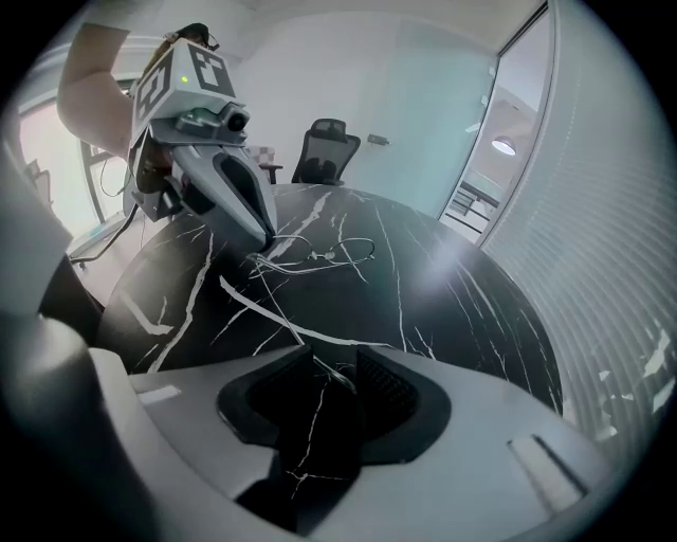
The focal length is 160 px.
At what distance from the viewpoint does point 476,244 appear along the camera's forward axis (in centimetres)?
65.7

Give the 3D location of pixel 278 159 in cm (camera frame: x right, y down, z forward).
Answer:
(-64.7, -117.8, 148.5)

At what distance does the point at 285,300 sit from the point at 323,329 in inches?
1.82

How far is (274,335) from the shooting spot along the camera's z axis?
0.119 m

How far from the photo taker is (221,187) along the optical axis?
96 mm

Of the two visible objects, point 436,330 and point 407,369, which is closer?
point 407,369

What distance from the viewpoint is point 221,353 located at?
0.095 m

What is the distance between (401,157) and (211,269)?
1.655 m

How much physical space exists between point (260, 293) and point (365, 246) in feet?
0.570

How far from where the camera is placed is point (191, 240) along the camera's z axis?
0.571ft

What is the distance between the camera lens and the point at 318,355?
11.6cm

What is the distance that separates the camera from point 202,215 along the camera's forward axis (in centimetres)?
9.7

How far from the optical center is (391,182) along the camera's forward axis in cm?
139.9

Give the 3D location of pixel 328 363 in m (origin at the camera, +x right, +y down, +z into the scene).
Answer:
(-0.008, 0.074, 0.112)

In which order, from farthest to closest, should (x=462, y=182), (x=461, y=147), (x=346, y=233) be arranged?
(x=462, y=182) > (x=461, y=147) > (x=346, y=233)

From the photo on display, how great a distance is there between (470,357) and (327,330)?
0.163 meters

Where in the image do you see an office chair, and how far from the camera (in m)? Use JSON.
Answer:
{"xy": [325, 143], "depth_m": 1.183}

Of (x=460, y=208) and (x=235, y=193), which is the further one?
(x=460, y=208)

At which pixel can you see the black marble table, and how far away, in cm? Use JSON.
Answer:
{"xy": [465, 307], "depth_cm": 19.5}
